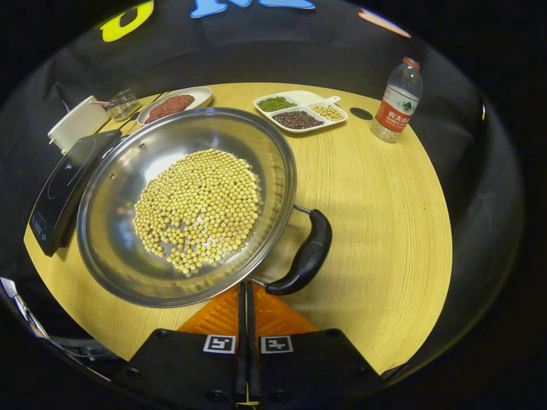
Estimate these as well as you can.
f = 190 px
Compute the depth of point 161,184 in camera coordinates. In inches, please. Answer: 8.6 inches, roughly.
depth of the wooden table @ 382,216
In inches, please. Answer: It's roughly 8.3 inches from the lens.
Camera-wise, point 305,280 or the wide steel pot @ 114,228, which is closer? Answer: The nearer one is point 305,280.
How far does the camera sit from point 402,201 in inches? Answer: 8.7 inches, roughly.
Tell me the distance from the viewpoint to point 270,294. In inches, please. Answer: I'd estimate 4.7 inches.
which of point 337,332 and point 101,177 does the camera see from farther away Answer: That's point 101,177.
